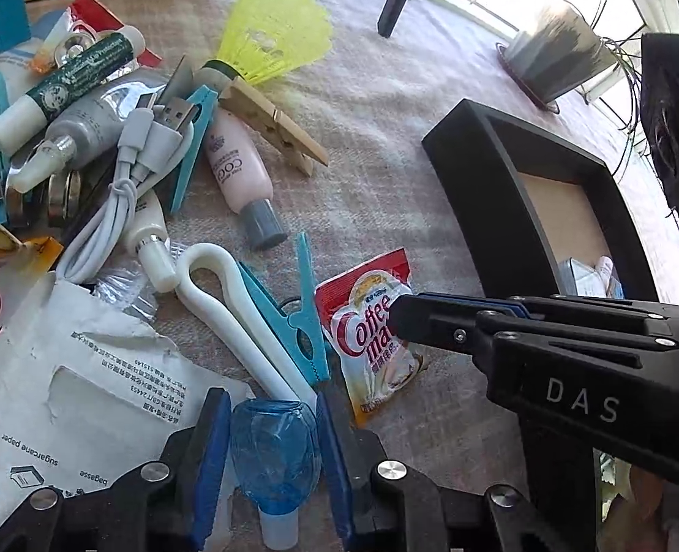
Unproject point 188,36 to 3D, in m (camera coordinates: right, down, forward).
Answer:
(-0.084, -0.149, 0.182)

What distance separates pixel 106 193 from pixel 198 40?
13.5cm

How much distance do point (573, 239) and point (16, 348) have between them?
16.00 inches

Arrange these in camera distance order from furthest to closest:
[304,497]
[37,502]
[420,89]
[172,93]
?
[420,89]
[172,93]
[304,497]
[37,502]

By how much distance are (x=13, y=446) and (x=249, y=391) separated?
8.1 centimetres

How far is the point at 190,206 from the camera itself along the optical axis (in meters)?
0.14

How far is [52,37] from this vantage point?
103 mm

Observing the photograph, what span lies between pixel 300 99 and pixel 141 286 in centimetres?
14.3

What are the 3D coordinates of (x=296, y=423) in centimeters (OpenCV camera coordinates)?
(-1.3, 4.6, 11.0)

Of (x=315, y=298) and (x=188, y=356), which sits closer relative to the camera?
(x=188, y=356)

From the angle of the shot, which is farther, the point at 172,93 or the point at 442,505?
the point at 172,93

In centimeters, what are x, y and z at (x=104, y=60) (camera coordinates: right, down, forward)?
(-8.1, -8.2, 10.2)

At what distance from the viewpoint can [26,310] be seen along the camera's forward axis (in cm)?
8.3

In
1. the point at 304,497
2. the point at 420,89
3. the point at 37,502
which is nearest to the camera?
the point at 37,502

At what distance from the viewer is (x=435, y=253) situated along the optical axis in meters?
0.20

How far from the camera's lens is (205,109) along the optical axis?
0.435 feet

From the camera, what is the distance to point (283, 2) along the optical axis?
152 millimetres

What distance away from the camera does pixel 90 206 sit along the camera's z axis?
0.357 feet

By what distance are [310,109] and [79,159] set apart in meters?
0.14

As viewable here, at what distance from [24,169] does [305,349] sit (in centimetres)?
11.4

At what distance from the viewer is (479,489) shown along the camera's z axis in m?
0.17

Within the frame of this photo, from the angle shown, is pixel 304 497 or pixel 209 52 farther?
pixel 209 52

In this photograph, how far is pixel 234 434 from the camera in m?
0.11
